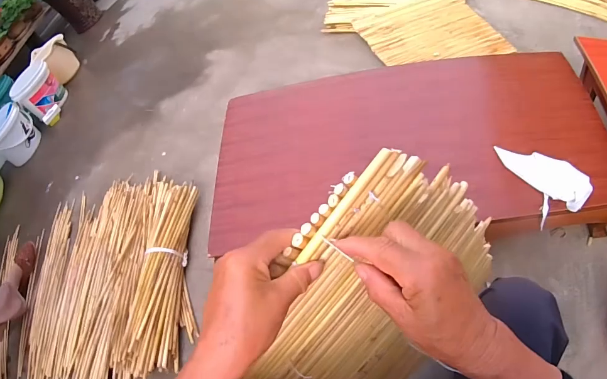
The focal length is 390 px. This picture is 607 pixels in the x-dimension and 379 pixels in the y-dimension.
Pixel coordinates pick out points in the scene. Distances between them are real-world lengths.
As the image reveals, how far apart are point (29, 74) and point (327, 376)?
2.081 m

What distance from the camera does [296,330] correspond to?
1.170 ft

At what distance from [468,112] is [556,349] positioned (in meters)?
0.518

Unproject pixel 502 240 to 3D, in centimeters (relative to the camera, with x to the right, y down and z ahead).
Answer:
(46.2, 10.5, 80.5)

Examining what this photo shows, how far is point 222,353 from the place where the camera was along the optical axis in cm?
24.4

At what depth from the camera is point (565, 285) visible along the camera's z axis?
0.707m

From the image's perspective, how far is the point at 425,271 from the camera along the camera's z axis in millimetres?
244

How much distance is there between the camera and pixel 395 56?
1142mm

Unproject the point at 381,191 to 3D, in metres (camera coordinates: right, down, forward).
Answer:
(0.065, 0.001, 0.318)

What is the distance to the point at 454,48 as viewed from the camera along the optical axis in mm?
1104

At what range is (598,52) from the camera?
2.238 feet

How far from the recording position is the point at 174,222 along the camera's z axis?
1.007m

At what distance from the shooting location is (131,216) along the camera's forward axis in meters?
1.074

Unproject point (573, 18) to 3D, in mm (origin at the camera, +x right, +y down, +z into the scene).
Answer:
(1014, -698, 1106)
